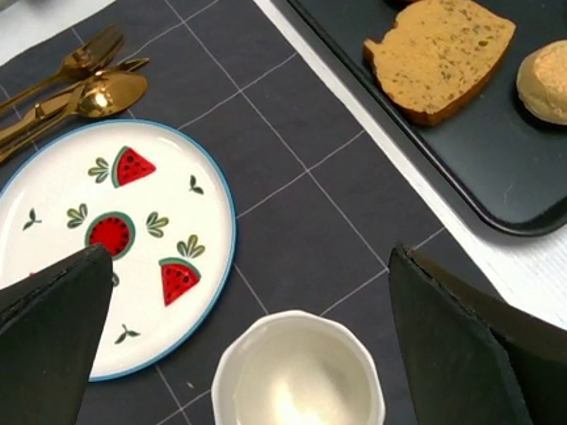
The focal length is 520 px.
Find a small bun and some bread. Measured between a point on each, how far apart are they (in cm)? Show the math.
Small bun: pixel (566, 79), depth ≈ 36.3 cm
Bread: pixel (437, 55), depth ≈ 40.2 cm
Gap across the image ≈ 8.4 cm
Depth gap = 40.2 - 36.3 = 3.9 cm
Straight-line distance = sqrt(gap across the image^2 + depth gap^2) = sqrt(8.4^2 + 3.9^2) = 9.3 cm
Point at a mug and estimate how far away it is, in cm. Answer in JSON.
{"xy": [298, 403], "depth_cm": 27.7}
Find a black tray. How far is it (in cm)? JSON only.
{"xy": [482, 168], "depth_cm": 38.8}
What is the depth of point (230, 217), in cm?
38.5
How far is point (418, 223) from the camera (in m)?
0.377
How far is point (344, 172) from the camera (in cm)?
40.1
